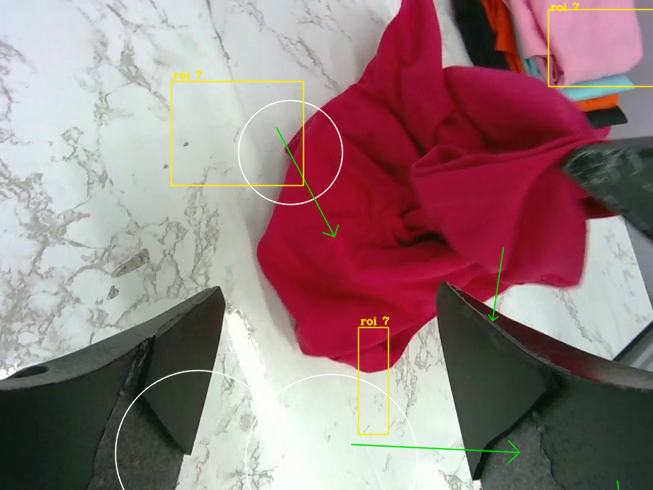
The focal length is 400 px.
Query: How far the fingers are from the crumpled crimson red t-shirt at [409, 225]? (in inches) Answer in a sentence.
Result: The gap between the jaw tips and the crumpled crimson red t-shirt at [409, 225] is about 4 inches.
